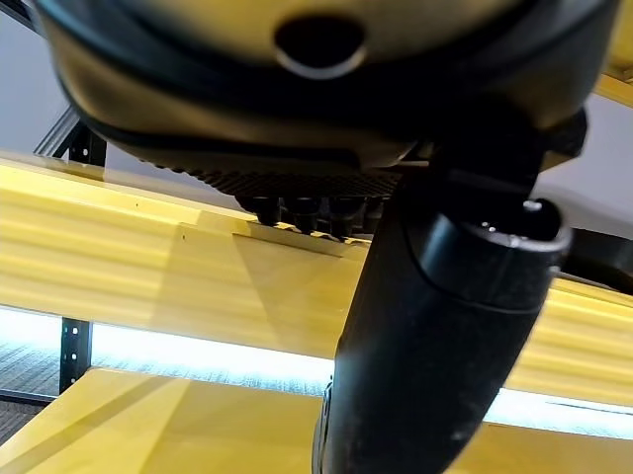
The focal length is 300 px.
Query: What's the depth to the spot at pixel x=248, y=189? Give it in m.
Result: It's about 0.095 meters away.
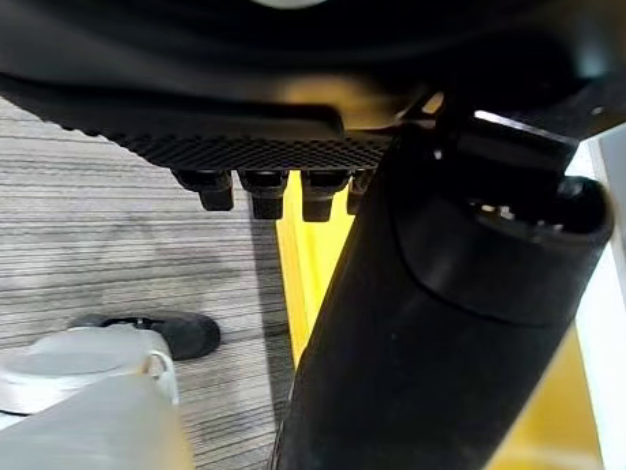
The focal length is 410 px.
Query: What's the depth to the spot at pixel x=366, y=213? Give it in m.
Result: It's about 0.085 meters away.
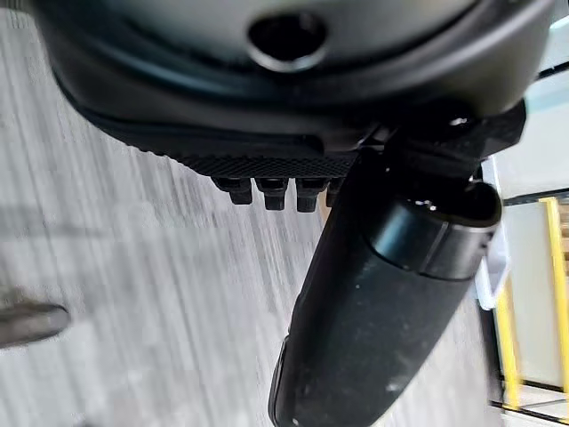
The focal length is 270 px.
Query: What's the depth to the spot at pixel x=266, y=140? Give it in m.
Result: It's about 0.062 meters away.
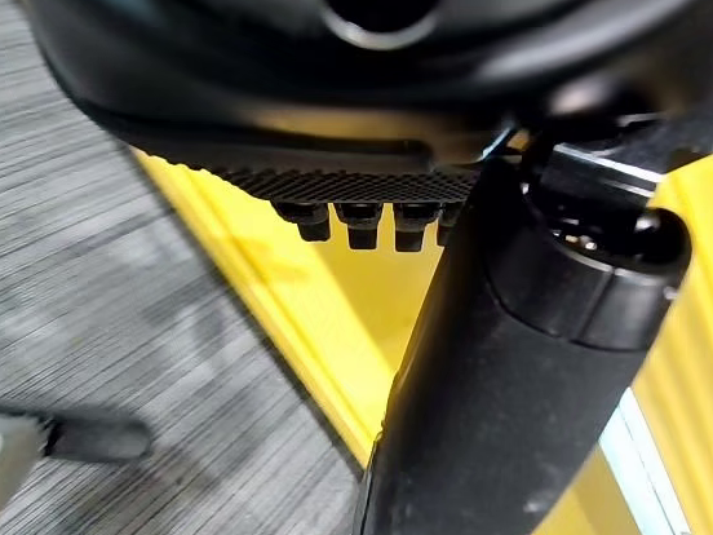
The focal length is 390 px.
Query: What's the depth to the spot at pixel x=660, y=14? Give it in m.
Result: It's about 0.044 meters away.
